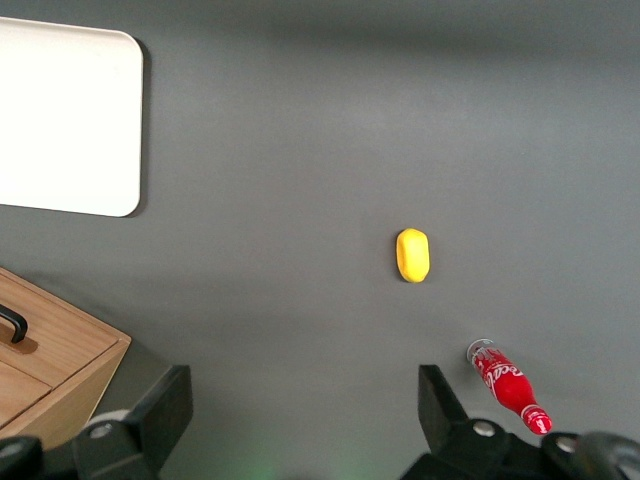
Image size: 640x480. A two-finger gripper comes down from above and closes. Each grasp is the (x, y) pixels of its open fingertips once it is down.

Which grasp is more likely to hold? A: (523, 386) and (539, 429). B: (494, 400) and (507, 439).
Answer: A

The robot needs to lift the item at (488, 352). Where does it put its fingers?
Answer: [[499, 413], [552, 392]]

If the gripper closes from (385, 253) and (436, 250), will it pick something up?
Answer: Yes

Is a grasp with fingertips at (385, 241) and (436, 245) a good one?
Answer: Yes

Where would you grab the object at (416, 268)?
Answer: [[390, 254], [431, 252]]

